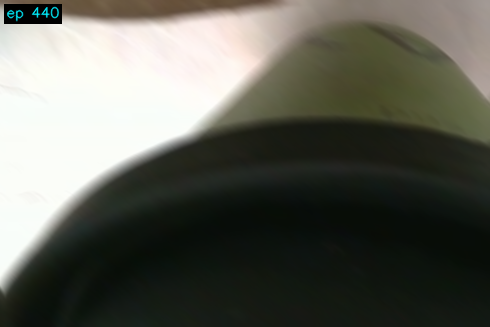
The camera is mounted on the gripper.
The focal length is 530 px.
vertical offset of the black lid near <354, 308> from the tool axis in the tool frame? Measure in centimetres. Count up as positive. +3.8
